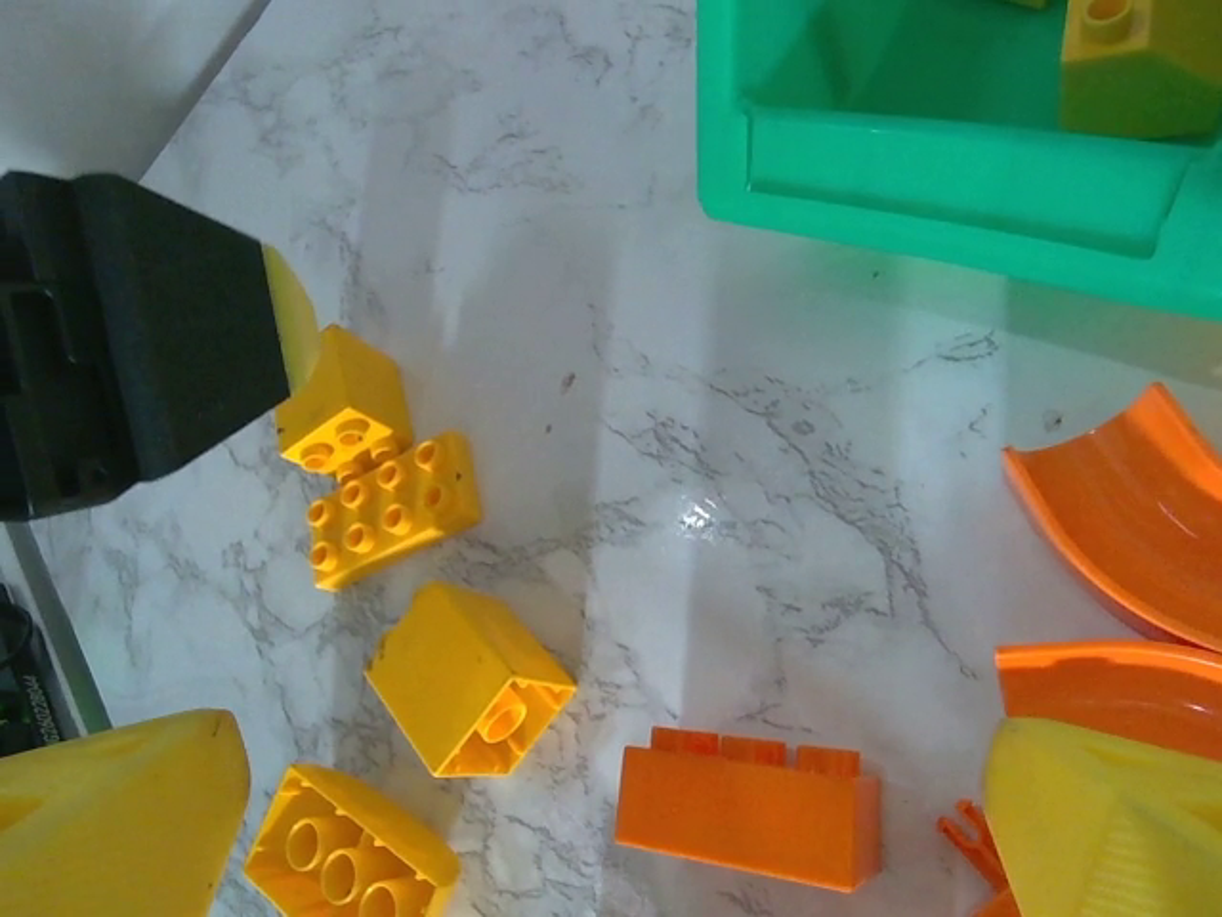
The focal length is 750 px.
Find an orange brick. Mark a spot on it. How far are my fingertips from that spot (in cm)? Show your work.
Where the fingertips would meet: pixel (615, 755), depth ≈ 9.3 cm
Orange brick: pixel (749, 812), depth ≈ 14.3 cm
Forward = object depth − fingertip depth = 14.3 − 9.3 = 5.0 cm
Right of the fingertips ≈ 2.6 cm
Down from the fingertips ≈ 3.0 cm
Distance = √(forward² + right² + down²) = √(5.0² + 2.6² + 3.0²) = 6.4 cm
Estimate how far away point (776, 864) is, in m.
0.138
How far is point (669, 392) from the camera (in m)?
0.221
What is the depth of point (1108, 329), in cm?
17.1
